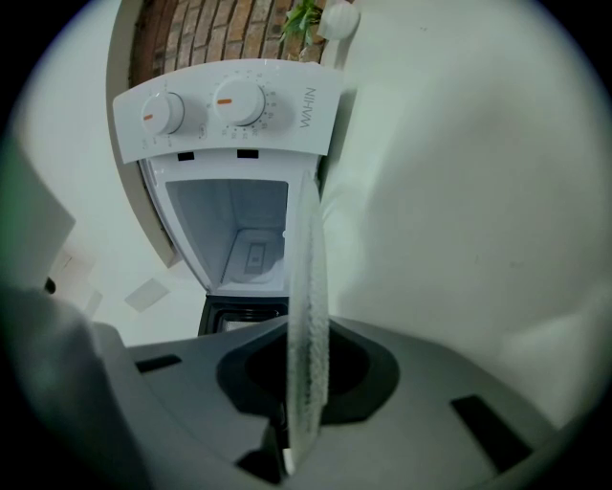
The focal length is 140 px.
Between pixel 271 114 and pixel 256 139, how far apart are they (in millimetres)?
26

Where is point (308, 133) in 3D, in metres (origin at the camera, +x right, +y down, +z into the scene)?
(-0.001, -0.105, 0.119)

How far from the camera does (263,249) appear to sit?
1.561 feet

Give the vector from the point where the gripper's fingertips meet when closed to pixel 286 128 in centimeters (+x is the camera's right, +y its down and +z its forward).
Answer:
(-1.4, -15.9, 0.5)

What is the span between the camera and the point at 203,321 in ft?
0.901

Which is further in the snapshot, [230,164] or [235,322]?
[235,322]

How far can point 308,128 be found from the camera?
4.54 inches

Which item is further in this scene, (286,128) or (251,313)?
(251,313)

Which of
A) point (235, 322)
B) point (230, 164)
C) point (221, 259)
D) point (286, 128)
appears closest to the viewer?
point (286, 128)

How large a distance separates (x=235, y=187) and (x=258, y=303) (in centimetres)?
35.6

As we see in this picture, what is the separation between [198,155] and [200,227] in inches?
6.60

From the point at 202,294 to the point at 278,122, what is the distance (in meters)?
0.820

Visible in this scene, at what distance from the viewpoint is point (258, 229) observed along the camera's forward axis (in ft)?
1.730

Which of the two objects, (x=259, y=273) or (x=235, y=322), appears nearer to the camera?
(x=235, y=322)

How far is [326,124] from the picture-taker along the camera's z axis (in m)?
0.115

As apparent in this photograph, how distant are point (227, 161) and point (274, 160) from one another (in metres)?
0.058

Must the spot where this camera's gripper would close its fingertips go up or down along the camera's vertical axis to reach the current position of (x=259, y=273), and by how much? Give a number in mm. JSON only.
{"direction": "down", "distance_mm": 33}

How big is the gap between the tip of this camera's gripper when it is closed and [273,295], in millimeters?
285

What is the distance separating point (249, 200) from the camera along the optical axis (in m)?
0.457

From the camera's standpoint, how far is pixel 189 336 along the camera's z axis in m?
0.483

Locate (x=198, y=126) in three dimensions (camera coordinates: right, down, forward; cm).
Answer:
(-10.0, -10.5, 8.9)

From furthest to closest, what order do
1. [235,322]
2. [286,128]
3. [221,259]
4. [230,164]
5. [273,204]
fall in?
[273,204], [221,259], [235,322], [230,164], [286,128]

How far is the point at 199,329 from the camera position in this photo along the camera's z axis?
10.26 inches

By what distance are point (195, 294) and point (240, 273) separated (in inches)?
19.12

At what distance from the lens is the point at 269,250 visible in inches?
18.71

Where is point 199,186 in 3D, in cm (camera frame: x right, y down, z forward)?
(-21.5, -11.2, 23.2)
